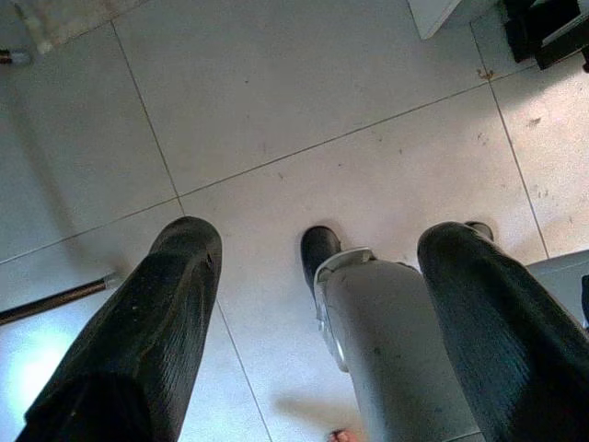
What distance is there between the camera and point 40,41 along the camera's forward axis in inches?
24.21

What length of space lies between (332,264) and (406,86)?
33.6 cm

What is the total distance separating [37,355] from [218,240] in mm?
740

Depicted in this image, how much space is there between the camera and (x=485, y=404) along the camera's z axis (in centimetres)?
7.3

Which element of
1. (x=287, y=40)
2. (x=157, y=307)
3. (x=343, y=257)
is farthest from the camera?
(x=287, y=40)

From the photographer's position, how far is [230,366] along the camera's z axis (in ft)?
2.13

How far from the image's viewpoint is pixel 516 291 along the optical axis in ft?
0.22

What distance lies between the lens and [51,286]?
641 mm

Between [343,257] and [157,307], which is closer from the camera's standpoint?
[157,307]

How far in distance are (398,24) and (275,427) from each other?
0.71 metres

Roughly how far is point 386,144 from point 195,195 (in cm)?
32.8

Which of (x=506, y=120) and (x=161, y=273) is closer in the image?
(x=161, y=273)

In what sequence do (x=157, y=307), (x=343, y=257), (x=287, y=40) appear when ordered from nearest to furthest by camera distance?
(x=157, y=307) < (x=343, y=257) < (x=287, y=40)

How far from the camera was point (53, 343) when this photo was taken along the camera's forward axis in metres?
0.65

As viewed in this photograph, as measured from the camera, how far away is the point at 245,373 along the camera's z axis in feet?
2.13

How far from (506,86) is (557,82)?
82mm

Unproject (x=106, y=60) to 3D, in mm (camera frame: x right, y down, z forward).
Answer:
(-317, -264, 618)

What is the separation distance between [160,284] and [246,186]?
56.7cm

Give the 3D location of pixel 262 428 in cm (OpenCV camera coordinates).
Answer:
(-6.2, 36.7, 65.7)

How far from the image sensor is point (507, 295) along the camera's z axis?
68 mm

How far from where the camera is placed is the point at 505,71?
2.006 ft

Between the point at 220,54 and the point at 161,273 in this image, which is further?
the point at 220,54

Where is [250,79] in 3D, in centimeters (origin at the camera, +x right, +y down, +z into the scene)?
(-7.7, -23.0, 61.7)
